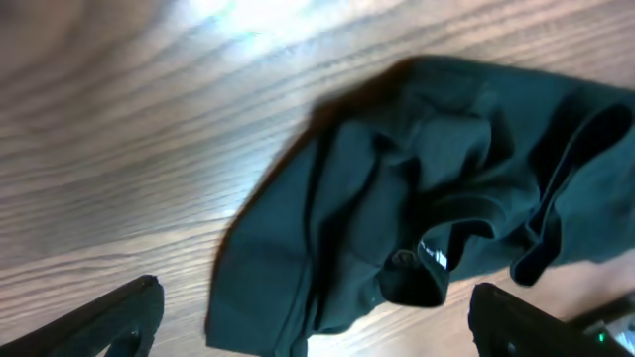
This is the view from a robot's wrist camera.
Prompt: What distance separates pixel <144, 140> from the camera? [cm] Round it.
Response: 16cm

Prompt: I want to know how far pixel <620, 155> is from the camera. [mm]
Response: 233mm

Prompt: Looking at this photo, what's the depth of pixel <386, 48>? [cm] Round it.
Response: 18cm

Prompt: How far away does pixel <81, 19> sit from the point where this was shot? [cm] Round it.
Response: 13cm

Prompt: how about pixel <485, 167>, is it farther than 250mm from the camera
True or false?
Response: false

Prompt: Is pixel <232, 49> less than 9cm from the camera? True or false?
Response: false

